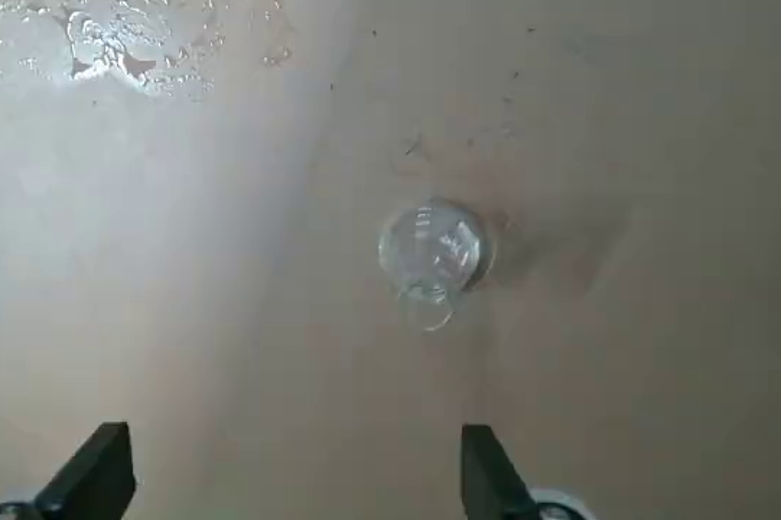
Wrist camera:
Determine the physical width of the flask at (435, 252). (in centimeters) 9.6 centimeters
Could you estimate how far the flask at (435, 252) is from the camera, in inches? 19.2 inches
